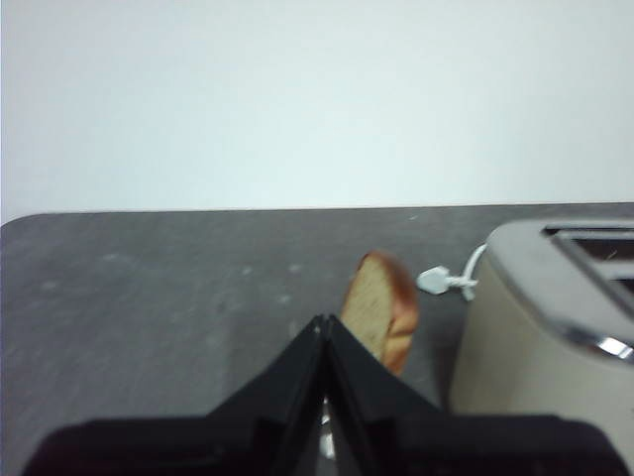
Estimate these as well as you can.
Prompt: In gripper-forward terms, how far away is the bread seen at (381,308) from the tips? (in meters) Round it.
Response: Approx. 0.19 meters.

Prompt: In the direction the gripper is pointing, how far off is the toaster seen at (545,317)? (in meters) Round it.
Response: Around 0.10 meters forward.

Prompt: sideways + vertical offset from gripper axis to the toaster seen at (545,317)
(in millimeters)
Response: Go 121 millimeters right and 56 millimeters down.

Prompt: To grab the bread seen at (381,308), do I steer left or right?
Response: Right, no doubt.

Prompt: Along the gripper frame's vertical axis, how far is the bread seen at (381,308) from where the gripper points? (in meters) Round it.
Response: It's 0.10 meters down.

